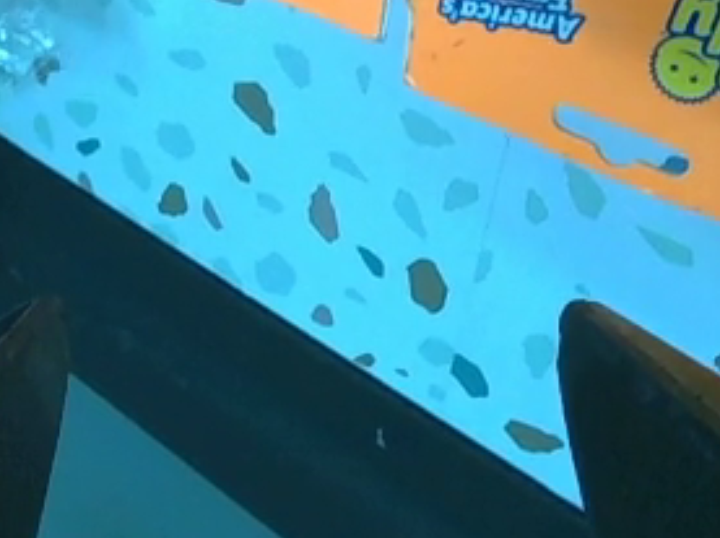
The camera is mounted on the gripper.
The z-distance from the camera to the spot at pixel (1, 97) is 41.4 centimeters.
The z-distance from the camera to the spot at pixel (61, 476) is 55.4 centimeters.
The z-distance from the camera to the spot at pixel (334, 74) is 29.2 centimeters.
The z-distance from the camera to the spot at pixel (531, 269) is 28.4 centimeters.
The z-distance from the camera to the spot at pixel (417, 515) is 36.8 centimeters.
The z-distance from the camera to the spot at pixel (570, 27) is 19.1 centimeters.
Looking through the camera, the spot at pixel (679, 237) is about 25.0 centimeters away.
